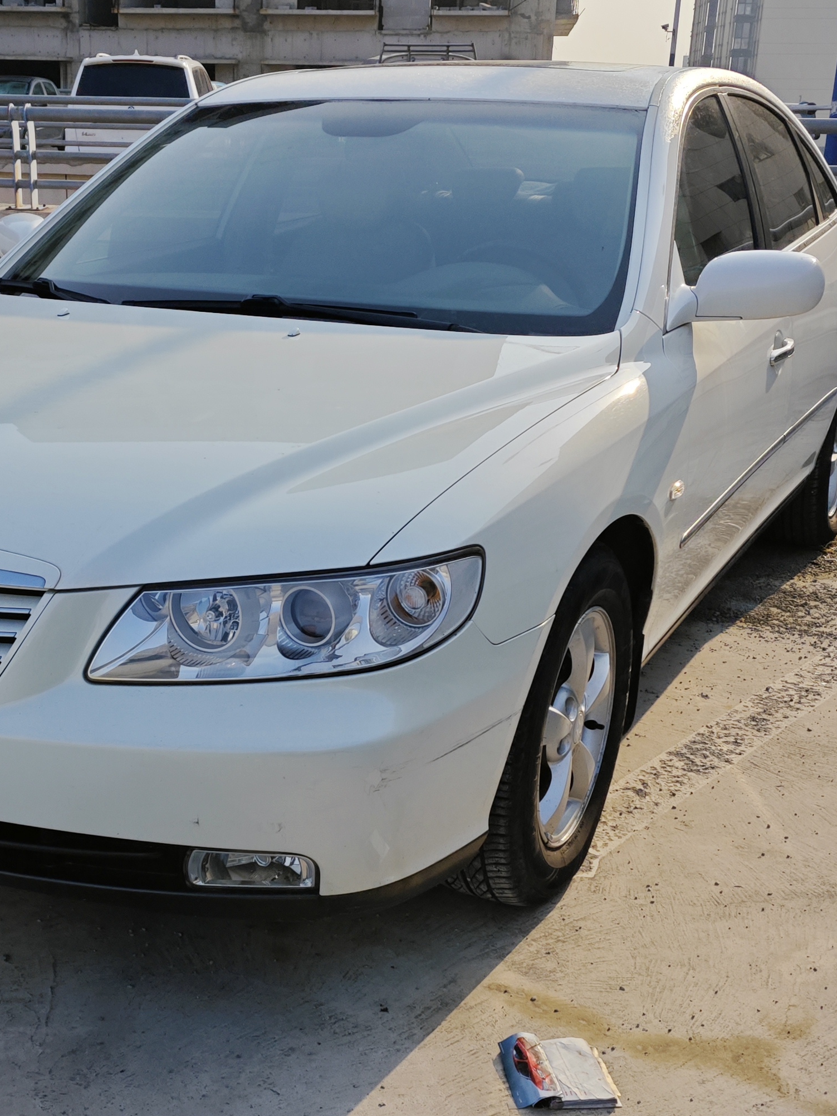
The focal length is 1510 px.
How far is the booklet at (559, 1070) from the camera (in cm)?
231.9
